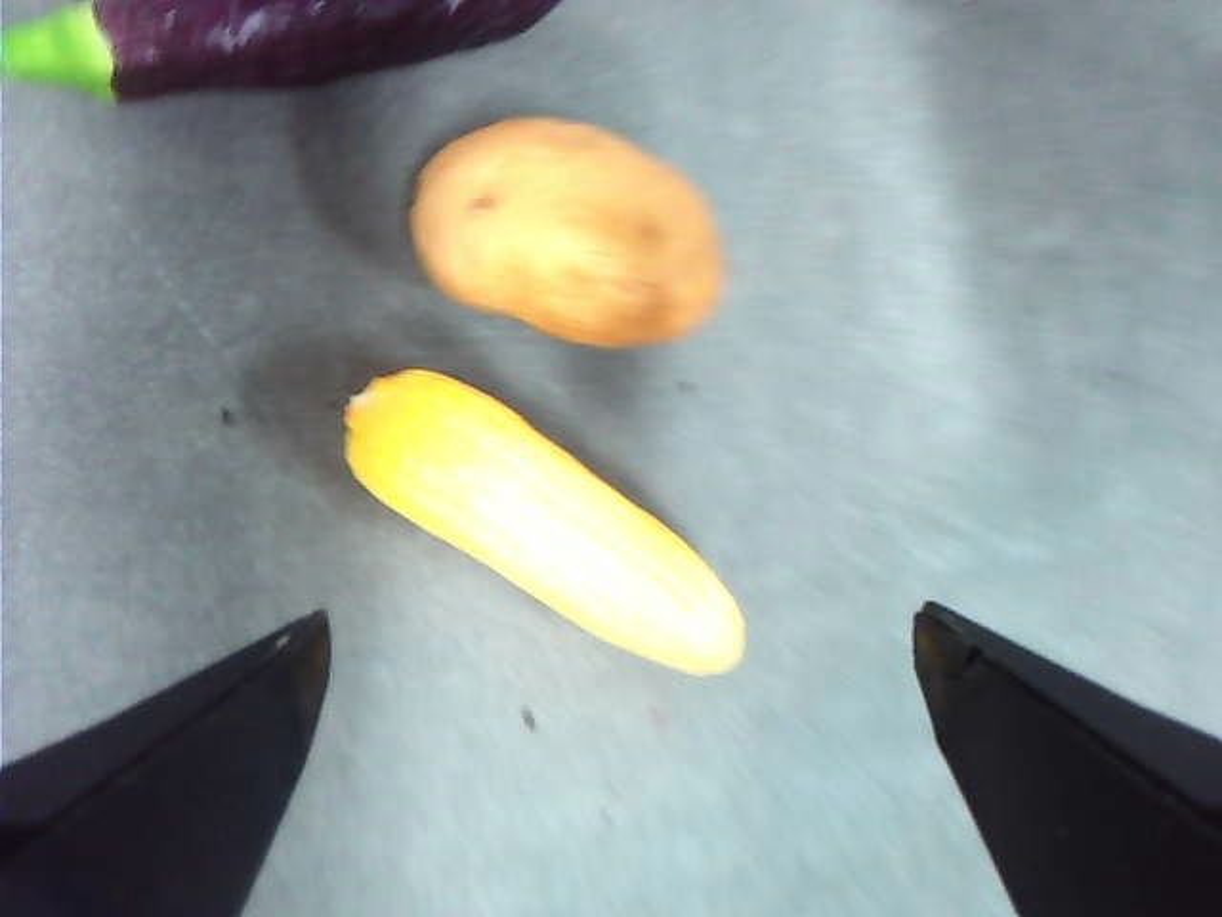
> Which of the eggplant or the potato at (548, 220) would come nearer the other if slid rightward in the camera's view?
the eggplant
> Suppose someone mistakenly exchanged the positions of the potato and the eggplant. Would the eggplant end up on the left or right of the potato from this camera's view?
right
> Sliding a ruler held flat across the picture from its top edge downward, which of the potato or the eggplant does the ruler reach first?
the eggplant
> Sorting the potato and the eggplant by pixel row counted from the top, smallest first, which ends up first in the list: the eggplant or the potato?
the eggplant
